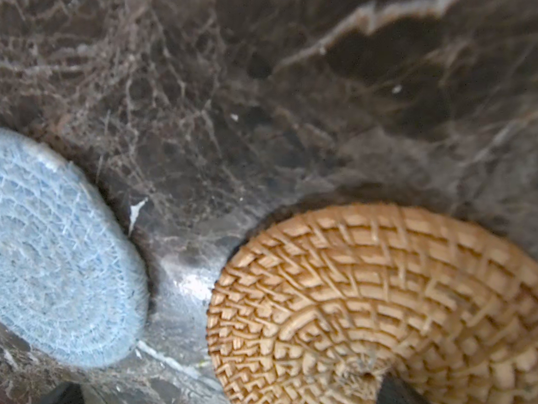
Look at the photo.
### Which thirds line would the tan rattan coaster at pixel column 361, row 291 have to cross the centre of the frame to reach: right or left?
left

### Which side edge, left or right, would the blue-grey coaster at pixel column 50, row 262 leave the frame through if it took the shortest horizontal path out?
left

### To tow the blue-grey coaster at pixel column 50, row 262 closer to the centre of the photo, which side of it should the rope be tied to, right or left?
right

